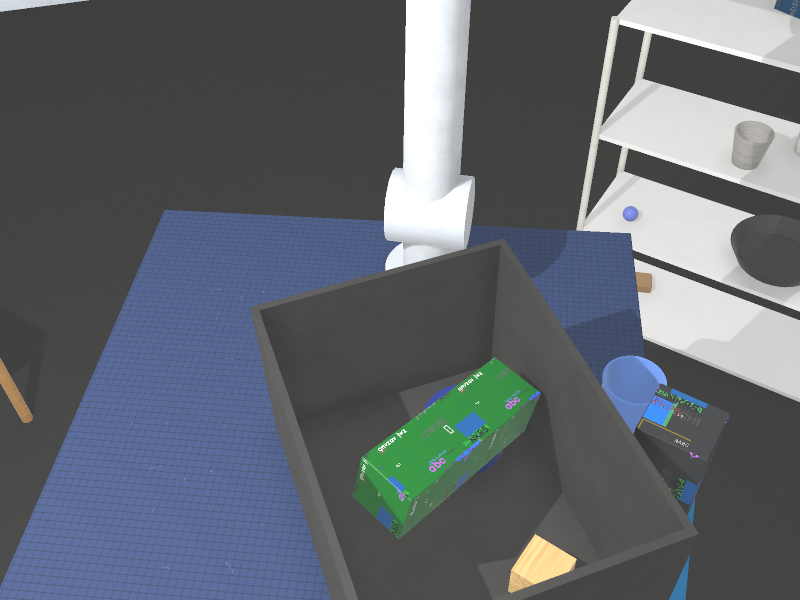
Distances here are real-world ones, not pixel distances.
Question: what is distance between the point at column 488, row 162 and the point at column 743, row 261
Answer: The distance from the point at column 488, row 162 to the point at column 743, row 261 is 1.08 m.

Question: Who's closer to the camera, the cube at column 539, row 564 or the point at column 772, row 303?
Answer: Of the cube at column 539, row 564 and the point at column 772, row 303, the one in front from the camera's view is the cube at column 539, row 564.

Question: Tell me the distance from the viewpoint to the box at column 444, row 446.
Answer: The camera sees the box at column 444, row 446 at a depth of 0.90 m.

